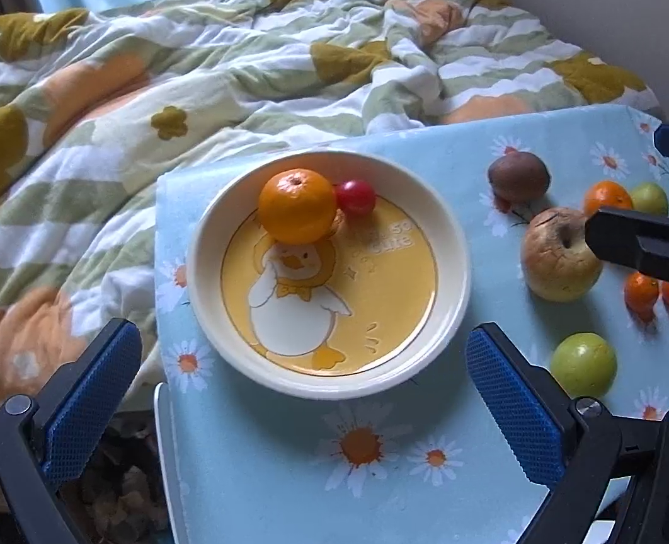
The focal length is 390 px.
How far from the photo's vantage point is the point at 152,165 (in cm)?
57.9

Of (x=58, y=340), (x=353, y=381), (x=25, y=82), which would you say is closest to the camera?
(x=353, y=381)

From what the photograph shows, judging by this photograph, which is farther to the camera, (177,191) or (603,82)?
(603,82)

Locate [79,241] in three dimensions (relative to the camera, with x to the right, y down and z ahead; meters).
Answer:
(-0.401, -0.036, 0.517)

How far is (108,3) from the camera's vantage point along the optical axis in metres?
0.981

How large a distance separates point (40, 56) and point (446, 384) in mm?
969

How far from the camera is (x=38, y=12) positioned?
0.780 metres

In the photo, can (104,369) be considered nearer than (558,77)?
Yes

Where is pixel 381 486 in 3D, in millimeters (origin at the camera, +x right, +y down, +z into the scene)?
(32, 142, 226)

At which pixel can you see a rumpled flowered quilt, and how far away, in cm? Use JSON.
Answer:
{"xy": [131, 123], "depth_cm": 56.5}

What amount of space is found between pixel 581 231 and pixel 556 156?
0.551 ft

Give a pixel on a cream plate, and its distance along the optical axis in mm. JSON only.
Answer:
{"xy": [459, 262], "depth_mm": 271}

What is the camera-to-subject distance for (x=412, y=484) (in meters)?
0.227

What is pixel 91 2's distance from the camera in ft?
3.101

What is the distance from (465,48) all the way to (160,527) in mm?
1272

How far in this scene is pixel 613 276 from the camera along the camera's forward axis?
11.84 inches

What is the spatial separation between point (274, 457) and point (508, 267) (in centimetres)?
23.3

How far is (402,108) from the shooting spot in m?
0.544

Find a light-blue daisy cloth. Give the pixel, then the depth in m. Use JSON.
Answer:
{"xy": [371, 508], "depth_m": 0.219}

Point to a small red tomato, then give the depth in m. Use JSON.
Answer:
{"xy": [356, 196], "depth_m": 0.298}

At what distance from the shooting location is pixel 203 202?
13.02 inches
